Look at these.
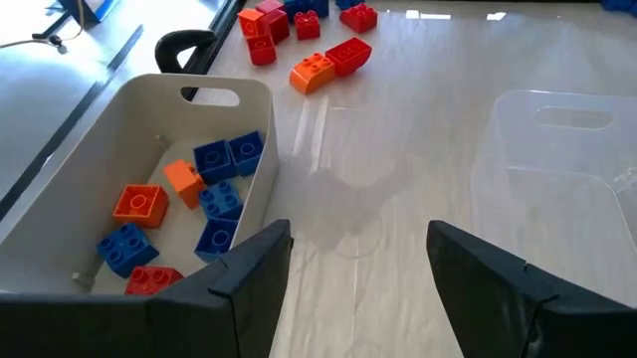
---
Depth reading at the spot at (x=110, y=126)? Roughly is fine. roughly 27 cm
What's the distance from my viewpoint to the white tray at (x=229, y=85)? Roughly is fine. roughly 28 cm
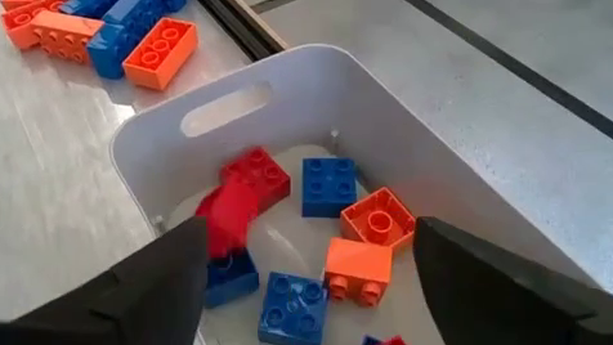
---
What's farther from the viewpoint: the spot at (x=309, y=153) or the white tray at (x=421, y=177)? the spot at (x=309, y=153)
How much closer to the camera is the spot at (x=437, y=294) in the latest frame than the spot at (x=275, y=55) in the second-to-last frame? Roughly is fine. 31 cm
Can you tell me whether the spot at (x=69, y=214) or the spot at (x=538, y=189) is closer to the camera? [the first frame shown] the spot at (x=69, y=214)
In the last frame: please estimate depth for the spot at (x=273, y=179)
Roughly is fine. roughly 25 cm
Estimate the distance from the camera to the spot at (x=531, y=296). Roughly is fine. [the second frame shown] roughly 7 cm
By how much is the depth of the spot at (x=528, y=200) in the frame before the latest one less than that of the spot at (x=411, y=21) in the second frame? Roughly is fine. 145 cm
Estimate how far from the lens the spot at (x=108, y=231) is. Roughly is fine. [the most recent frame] roughly 26 cm
